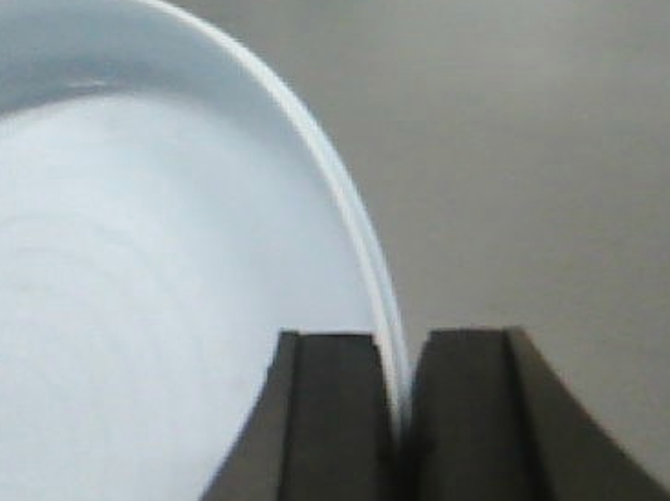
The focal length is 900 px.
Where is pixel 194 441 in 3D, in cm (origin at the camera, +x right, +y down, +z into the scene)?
(-2.3, 3.2, 16.0)

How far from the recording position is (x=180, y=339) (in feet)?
0.54

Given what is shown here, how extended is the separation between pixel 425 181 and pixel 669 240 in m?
0.48

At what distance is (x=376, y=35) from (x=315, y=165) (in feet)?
7.36

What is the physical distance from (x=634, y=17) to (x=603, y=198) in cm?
77.0

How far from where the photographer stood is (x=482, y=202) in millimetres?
1718

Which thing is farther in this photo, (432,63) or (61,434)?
(432,63)

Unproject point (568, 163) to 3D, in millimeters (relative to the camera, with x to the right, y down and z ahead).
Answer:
(462, -171, 1771)

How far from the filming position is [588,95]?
6.417ft

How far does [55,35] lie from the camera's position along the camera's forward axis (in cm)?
17.7

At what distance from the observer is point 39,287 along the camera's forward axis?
175mm

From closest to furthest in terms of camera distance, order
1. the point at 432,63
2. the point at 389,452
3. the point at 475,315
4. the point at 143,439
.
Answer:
the point at 389,452 → the point at 143,439 → the point at 475,315 → the point at 432,63

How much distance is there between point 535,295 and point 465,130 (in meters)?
0.53

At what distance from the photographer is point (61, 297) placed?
173mm

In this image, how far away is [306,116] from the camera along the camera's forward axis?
0.15 meters

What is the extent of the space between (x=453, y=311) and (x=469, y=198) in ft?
1.01

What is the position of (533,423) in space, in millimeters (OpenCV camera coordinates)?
(20, 17, 92)

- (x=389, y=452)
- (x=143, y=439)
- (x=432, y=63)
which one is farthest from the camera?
(x=432, y=63)

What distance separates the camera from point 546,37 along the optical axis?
7.182 ft

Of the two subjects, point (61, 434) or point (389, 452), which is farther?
point (61, 434)

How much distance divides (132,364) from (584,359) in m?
1.30

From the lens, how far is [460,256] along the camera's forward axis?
1604mm

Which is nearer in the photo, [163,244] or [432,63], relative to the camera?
[163,244]
